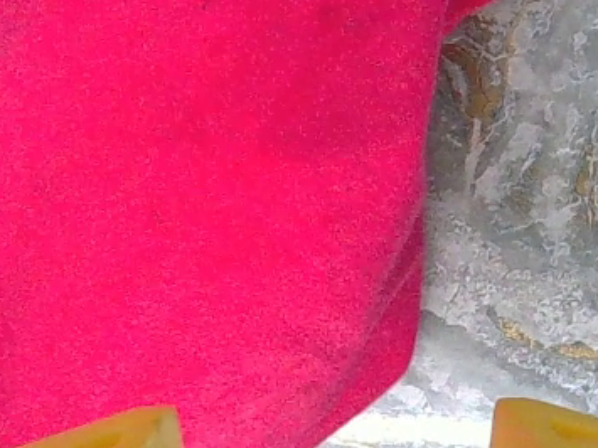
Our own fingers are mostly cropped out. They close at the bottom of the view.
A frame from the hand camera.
Query: The gripper should point straight at the red cloth at (118, 26). How far must it move in each in-plane direction?
Result: 5.1 centimetres left and 3.9 centimetres up to line up with the red cloth at (118, 26).
Query: fingertips to the red cloth at (118, 26), forward component along the tool axis only?
Result: 9.1 centimetres or so.
